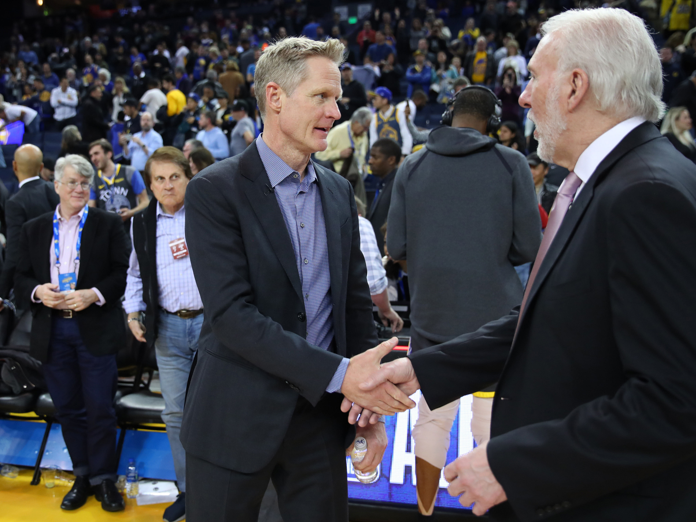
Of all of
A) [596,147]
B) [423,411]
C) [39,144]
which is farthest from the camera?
[39,144]

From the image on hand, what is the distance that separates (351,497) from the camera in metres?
3.39

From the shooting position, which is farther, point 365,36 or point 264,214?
point 365,36

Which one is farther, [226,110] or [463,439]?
[226,110]

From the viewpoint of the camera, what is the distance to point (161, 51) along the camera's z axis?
16.7m

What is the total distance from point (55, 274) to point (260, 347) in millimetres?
2399

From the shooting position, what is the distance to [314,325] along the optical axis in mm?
1933

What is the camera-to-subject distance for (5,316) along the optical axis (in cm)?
468

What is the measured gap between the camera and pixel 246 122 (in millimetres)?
8585

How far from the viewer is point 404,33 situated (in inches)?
600

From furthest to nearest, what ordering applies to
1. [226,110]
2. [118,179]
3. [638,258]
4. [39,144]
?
[39,144] → [226,110] → [118,179] → [638,258]

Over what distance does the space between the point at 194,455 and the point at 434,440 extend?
1.46 metres

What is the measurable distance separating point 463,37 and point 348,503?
1249 centimetres

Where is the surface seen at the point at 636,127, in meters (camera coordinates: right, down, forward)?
(0.55, -0.26, 1.31)

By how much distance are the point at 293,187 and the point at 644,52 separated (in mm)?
986

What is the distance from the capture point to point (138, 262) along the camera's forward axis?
3.53m

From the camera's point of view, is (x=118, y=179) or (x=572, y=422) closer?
(x=572, y=422)

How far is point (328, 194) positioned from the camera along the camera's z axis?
2029 millimetres

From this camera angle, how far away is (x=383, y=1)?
64.8ft

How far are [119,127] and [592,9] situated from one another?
9375mm

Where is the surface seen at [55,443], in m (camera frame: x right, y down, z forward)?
(-1.86, 1.16, 4.20)

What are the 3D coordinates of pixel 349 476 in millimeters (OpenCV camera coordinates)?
(7, 1094, 3411)

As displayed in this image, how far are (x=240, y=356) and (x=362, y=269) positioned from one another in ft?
1.69
